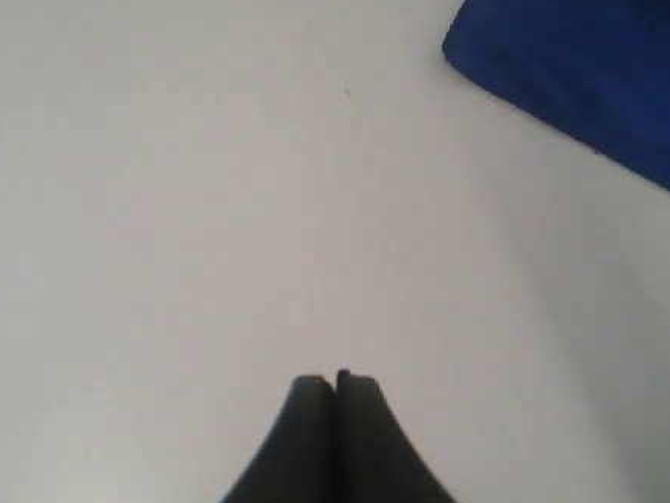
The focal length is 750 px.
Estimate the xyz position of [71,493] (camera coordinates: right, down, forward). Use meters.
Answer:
(-0.124, 0.113, 0.358)

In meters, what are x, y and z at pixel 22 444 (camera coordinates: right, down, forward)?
(-0.152, 0.093, 0.368)

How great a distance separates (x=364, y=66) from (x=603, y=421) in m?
0.23

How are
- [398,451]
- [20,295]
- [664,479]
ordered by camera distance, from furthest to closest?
[20,295] → [664,479] → [398,451]

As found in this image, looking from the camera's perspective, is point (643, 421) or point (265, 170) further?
point (265, 170)

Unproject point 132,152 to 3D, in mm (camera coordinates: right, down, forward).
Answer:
(-116, -57, 430)

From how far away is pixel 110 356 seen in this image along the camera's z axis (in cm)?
38.3

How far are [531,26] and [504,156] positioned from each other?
79 mm

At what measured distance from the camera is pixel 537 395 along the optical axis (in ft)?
1.19

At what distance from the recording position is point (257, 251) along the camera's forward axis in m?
0.40

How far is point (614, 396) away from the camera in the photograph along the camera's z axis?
35.9cm

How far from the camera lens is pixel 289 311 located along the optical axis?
15.20 inches

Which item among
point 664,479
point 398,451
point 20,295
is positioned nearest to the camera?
point 398,451

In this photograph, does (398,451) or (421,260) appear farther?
(421,260)

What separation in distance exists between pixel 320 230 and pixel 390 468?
318 mm

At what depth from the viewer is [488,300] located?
38.2cm

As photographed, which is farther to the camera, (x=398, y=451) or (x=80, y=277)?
(x=80, y=277)

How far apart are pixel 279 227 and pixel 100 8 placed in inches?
7.70

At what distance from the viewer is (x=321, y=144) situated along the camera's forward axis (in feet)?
1.39

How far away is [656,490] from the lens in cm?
34.1

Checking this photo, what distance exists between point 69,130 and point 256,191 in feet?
0.39

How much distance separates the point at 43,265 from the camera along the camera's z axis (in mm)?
405

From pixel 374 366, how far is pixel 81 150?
21.0 centimetres
